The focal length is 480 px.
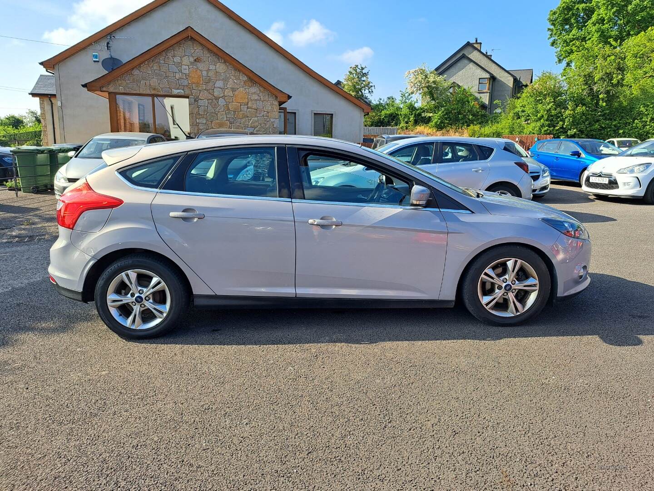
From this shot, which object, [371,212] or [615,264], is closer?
[371,212]

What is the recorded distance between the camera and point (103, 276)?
3.89 m

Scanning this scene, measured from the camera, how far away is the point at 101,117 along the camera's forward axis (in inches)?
782

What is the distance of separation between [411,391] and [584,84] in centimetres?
2641

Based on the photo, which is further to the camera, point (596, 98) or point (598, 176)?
point (596, 98)

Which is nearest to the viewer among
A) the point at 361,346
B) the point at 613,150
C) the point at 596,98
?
the point at 361,346

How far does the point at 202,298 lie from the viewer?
401cm

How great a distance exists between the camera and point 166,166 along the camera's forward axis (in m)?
4.01

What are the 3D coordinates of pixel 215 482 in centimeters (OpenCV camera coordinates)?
(-55, 117, 237)

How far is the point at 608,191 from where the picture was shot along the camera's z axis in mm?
12094

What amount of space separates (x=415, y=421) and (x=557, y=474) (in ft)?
2.55

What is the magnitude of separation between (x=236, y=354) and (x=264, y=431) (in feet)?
3.44

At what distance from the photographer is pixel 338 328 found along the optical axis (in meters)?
4.24

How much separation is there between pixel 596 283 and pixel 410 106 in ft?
131

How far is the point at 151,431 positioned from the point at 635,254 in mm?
6842

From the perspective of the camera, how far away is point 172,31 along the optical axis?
67.0 ft

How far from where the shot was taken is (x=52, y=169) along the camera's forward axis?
1336cm

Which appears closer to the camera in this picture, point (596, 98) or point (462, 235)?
point (462, 235)

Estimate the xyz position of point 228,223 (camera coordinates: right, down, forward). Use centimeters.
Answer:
(-80, -17, 388)

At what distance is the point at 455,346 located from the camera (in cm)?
387

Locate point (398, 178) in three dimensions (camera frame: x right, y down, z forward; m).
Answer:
(0.62, -0.58, 4.12)

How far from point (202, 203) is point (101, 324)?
1528mm

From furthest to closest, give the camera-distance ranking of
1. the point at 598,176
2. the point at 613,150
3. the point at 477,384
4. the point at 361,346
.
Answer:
the point at 613,150, the point at 598,176, the point at 361,346, the point at 477,384
